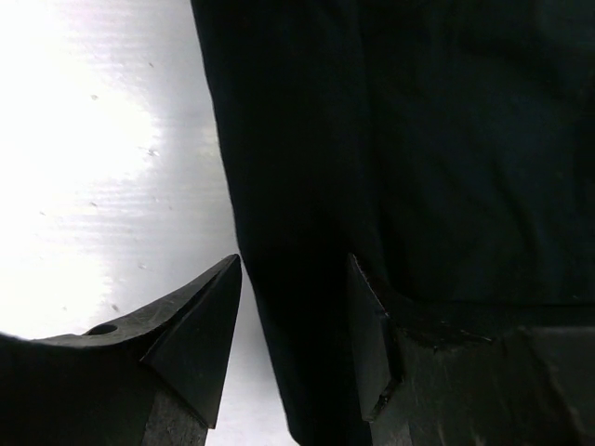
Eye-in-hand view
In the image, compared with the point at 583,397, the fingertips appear higher.
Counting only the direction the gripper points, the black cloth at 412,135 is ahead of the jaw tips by 0.065 metres.
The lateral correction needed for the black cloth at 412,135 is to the right.
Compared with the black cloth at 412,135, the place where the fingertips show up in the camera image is lower.
